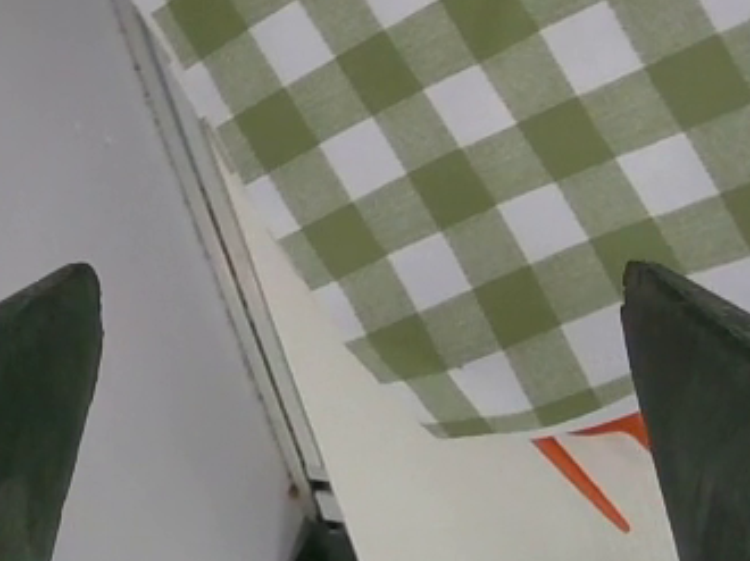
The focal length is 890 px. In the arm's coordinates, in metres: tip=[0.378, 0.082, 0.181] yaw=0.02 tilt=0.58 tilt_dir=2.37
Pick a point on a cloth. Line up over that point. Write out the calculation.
Cloth: pixel (617, 14)
Spot straight below the gripper: (579, 14)
Gap right in the picture ~ 0.011 m
Gap up in the picture ~ 0.002 m
Picture right, in the arm's axes = (cos(yaw), sin(yaw)) = (cos(0.02), sin(0.02)) = (1.000, 0.020)
Picture up, in the arm's axes = (-sin(yaw), cos(yaw)) = (-0.020, 1.000)
Move = gap right * picture right + gap up * picture up = 0.011 * (1.000, 0.020) + 0.002 * (-0.020, 1.000) = (0.011, 0.002) m
Goal = tip + move = (0.378, 0.082) + (0.011, 0.002) = (0.389, 0.084) m
Distance to move = sqrt(0.011**2 + 0.002**2) = 0.011 m
Already lined up (within 0.02 m)? 0.011 < 0.02, so yes
